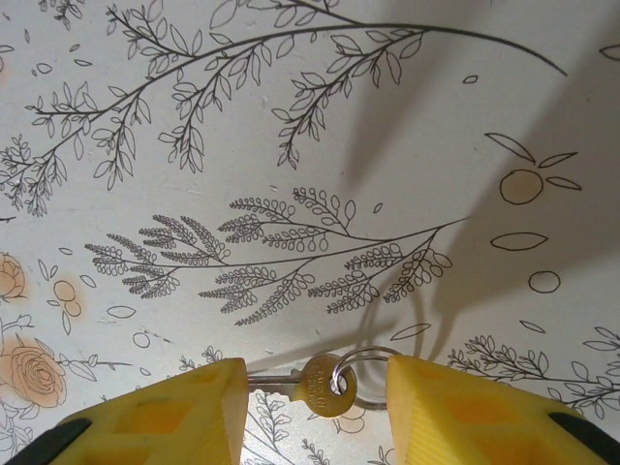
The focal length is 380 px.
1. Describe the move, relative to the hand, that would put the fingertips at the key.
left by 0.2cm, down by 1.0cm, forward by 0.7cm
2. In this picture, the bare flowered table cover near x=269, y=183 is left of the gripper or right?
left
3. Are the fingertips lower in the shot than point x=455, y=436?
no
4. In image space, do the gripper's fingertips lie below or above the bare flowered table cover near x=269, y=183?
below
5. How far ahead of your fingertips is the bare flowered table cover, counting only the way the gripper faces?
roughly 2.5cm
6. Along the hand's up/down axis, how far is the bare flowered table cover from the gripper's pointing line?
up by 4.2cm
